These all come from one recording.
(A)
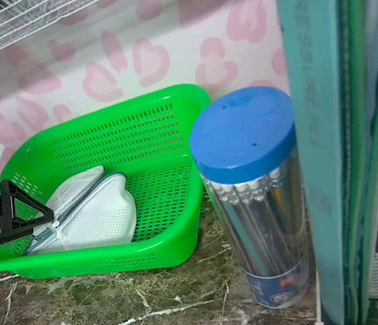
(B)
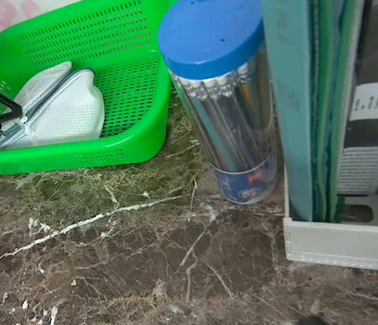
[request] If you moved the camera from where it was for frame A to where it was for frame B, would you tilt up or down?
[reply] down
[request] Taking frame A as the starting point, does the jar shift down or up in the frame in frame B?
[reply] up
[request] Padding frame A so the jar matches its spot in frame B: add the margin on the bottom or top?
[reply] bottom
